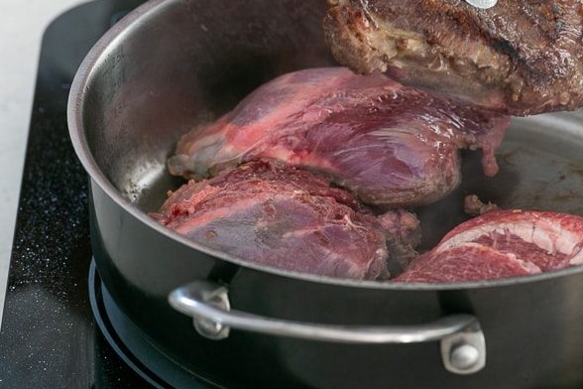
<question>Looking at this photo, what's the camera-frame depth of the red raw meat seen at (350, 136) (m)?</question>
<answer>around 0.811 m</answer>
